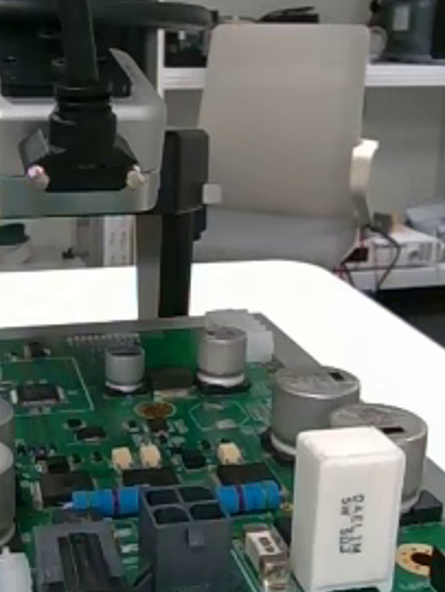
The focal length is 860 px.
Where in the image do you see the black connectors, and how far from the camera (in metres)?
(183, 542), 0.132 metres

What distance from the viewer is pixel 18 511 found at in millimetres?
162

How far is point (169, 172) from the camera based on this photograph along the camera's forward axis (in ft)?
0.815

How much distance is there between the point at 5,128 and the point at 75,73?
2.0 centimetres

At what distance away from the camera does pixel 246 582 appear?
0.468 feet

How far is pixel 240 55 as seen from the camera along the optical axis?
2503 mm

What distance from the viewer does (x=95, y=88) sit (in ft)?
0.493

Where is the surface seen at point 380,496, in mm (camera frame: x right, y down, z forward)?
(24, 31, 137)

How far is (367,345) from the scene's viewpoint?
722 mm

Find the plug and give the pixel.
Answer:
(84, 579)

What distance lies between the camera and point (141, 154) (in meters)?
0.170

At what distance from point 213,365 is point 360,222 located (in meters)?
2.273

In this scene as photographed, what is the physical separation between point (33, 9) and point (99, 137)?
0.061 meters

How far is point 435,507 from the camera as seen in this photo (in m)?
0.163

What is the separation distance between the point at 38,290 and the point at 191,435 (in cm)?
62.9

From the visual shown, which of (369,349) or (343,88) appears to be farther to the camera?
(343,88)

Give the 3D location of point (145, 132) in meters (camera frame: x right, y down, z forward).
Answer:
(-0.015, -0.032, 0.170)

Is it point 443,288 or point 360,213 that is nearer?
point 360,213

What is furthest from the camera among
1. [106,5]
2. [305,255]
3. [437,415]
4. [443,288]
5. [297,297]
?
[443,288]
